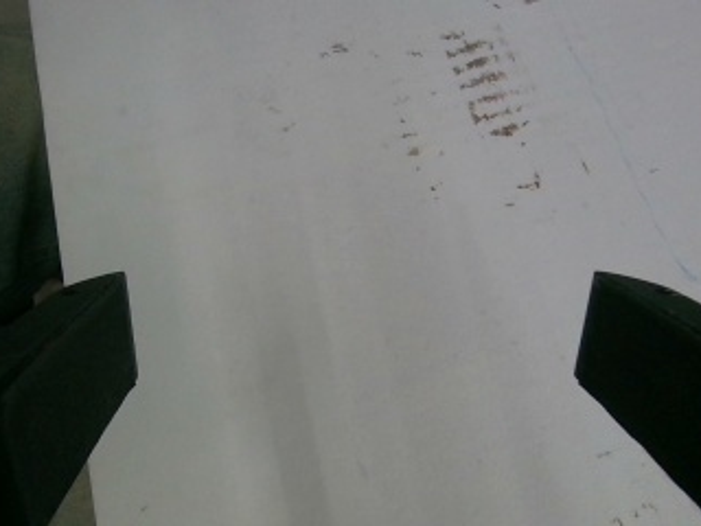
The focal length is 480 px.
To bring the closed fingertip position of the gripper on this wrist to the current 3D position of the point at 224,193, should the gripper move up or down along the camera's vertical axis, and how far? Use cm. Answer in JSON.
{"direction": "up", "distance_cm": 4.1}

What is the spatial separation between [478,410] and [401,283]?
69mm

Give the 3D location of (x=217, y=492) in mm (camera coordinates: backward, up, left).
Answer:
(-200, -98, 57)

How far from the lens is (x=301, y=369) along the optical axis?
0.717 feet

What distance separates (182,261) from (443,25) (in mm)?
203

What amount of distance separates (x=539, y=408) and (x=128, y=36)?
287 millimetres

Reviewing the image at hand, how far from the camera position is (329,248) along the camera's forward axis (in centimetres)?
23.6

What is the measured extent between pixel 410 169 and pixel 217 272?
113mm

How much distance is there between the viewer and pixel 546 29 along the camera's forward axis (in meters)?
0.29

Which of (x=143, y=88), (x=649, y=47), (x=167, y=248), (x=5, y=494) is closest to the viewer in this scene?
(x=5, y=494)

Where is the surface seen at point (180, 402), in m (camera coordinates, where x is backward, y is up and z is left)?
(-0.207, -0.062, 0.076)

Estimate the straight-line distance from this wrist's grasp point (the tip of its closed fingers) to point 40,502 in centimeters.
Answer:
7.1

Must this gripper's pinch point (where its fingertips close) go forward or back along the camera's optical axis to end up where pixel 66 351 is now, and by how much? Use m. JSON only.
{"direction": "back", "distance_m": 0.044}

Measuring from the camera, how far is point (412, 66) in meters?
0.27

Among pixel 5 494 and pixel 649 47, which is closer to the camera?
pixel 5 494

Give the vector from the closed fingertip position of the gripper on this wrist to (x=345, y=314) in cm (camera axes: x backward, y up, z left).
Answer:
(-11.6, -1.8, 0.3)

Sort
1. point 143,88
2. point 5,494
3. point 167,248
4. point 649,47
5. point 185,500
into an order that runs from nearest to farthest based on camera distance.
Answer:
1. point 5,494
2. point 185,500
3. point 167,248
4. point 143,88
5. point 649,47

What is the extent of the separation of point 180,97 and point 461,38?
16.4cm

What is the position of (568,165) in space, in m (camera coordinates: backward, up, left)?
(-0.269, 0.053, -0.118)

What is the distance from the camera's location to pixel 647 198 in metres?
0.27

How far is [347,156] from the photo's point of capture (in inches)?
9.89

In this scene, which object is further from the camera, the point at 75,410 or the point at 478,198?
the point at 478,198

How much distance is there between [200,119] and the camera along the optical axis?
24.5 centimetres

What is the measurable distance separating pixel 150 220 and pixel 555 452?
0.724 feet

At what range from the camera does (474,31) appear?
286 mm

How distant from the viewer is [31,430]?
60 millimetres

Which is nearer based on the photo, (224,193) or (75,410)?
(75,410)
